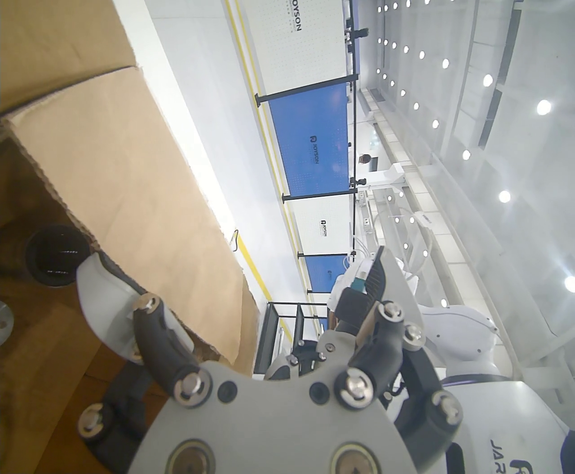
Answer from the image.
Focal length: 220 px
Pixel (329, 93) appears at a camera distance of 2.35 m.
Comparing how far pixel (454, 150) and pixel (337, 362) are from the camera, the nearer is pixel (337, 362).
The distance from pixel (379, 210) to pixel (261, 51) is 4.73 m.
As the crow flies, pixel (337, 362) to pixel (329, 93) is 2.81 m.
The camera is separated from pixel (343, 246) by 4.03 m.
